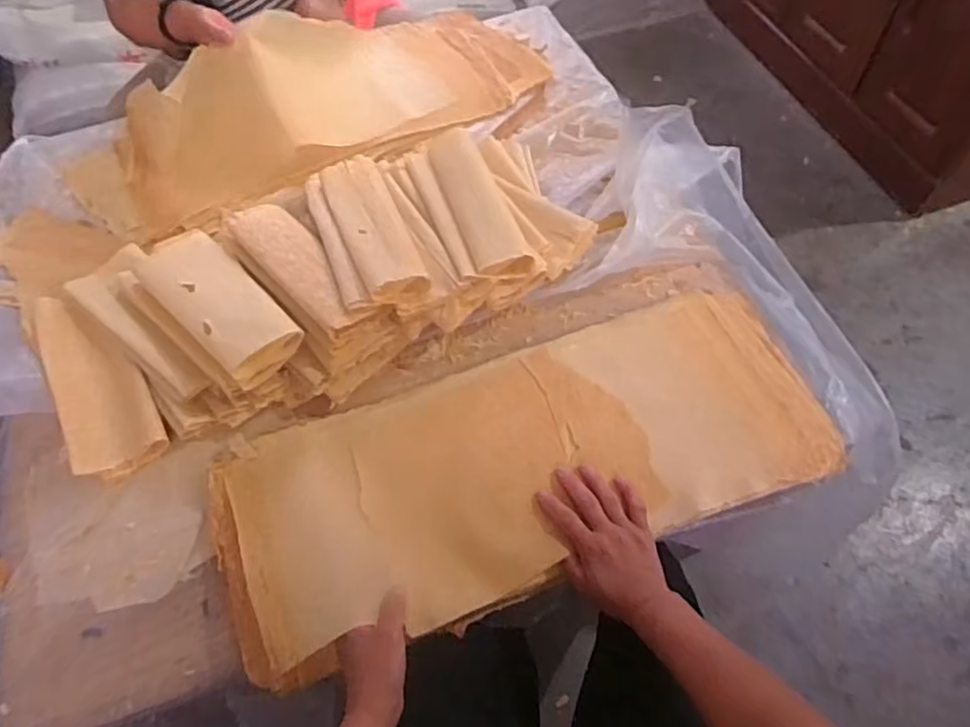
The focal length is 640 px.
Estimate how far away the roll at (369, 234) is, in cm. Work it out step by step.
Edges: (330, 166), (414, 310)
Physical span ≈ 22.4 cm
Span in the image = sqrt((414 - 330)^2 + (310 - 166)^2) = 167 px
Depth = focal length * physical span / span in the image = 640 * 22.4 / 167 = 85.8 cm
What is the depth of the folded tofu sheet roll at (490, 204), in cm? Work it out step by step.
Edges: (437, 137), (507, 261)
Physical span ≈ 20.4 cm
Span in the image = sqrt((507 - 437)^2 + (261 - 137)^2) = 142 px
Depth = focal length * physical span / span in the image = 640 * 20.4 / 142 = 91.9 cm
